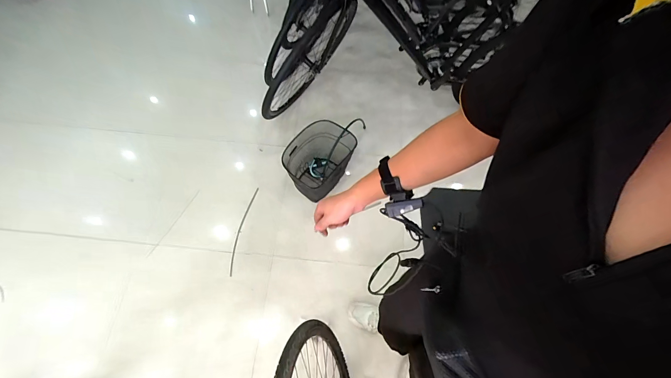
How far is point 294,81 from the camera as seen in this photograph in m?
1.42

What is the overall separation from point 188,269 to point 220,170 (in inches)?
20.37

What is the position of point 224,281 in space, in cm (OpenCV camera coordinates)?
(-49.5, 41.3, 131.7)

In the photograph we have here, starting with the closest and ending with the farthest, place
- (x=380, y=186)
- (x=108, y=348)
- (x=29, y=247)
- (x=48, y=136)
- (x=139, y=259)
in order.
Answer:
(x=380, y=186), (x=108, y=348), (x=139, y=259), (x=29, y=247), (x=48, y=136)

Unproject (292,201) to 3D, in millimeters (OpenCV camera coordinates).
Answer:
(-218, 61, 1497)

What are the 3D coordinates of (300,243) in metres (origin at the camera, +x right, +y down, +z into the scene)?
(-0.164, 0.254, 1.394)

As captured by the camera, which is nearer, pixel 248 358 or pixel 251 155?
pixel 248 358

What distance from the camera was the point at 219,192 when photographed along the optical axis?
156.5 centimetres

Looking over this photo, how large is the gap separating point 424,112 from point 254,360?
1595 millimetres

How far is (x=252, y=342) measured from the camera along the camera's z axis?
1.23m

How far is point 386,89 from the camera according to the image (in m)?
1.85

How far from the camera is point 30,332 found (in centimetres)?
128.5

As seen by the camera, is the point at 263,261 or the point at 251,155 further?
the point at 251,155

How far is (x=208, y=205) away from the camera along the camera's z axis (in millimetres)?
1539

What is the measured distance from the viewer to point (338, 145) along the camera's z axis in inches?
58.66

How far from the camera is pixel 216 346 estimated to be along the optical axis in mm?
1215

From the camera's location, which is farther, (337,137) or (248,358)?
(337,137)

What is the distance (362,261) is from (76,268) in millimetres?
1333

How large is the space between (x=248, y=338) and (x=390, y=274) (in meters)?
0.78

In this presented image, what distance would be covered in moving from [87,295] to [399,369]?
1376mm

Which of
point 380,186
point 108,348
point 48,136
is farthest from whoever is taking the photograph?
point 48,136

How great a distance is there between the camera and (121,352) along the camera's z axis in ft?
3.79

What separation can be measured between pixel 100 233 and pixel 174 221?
1.058 feet
